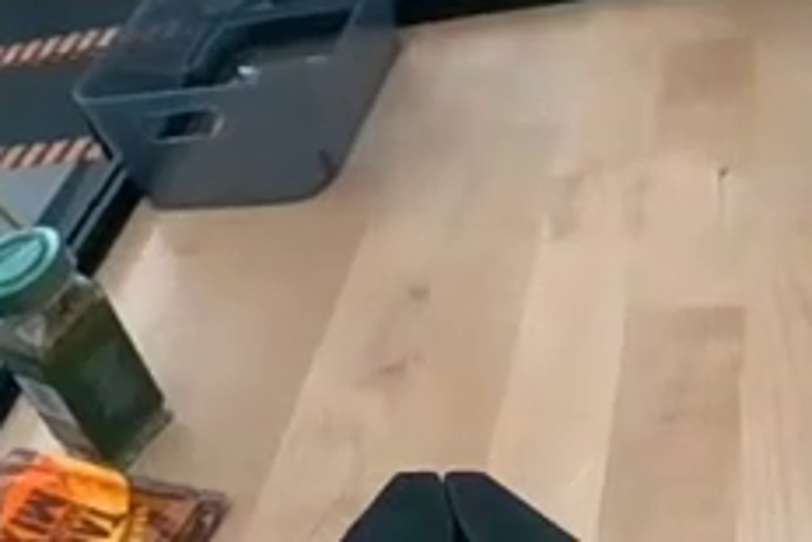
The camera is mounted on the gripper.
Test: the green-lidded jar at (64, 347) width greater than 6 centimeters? no
